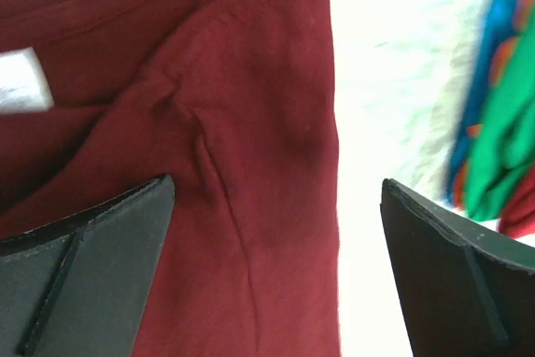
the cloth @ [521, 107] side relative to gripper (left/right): right
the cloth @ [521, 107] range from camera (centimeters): 30.8
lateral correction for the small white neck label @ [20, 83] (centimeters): left: 7.4
